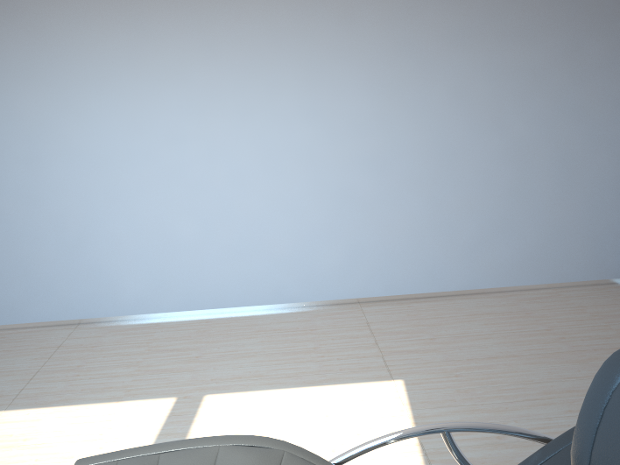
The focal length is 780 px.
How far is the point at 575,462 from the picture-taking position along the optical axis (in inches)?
54.9

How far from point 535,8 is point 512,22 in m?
0.21

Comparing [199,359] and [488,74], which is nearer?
[199,359]

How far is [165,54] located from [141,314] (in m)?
2.15

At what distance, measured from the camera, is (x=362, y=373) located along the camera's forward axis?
16.1 feet

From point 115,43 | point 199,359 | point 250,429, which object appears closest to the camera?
point 250,429

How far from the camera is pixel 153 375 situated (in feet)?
16.8

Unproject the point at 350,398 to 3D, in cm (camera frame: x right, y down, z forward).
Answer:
(24, 97, 449)

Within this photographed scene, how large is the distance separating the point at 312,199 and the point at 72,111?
2051 millimetres

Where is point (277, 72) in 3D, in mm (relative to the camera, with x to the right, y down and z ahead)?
(-264, -1279, 6280)

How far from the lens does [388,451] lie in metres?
3.79

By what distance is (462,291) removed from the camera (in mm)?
6651

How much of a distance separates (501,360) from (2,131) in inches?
167

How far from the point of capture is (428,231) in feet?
21.5

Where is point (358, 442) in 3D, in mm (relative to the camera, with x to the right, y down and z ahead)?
(247, 1070, 3908)

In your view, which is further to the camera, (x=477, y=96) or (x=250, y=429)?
(x=477, y=96)

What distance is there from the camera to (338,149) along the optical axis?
6.40 meters

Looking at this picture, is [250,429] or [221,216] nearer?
[250,429]

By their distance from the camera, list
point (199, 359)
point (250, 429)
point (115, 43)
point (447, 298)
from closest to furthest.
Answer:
point (250, 429) → point (199, 359) → point (115, 43) → point (447, 298)

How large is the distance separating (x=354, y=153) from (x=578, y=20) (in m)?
2.07

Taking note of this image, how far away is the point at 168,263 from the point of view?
6486mm

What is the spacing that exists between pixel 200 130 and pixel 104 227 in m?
1.12

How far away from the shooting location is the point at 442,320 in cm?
593
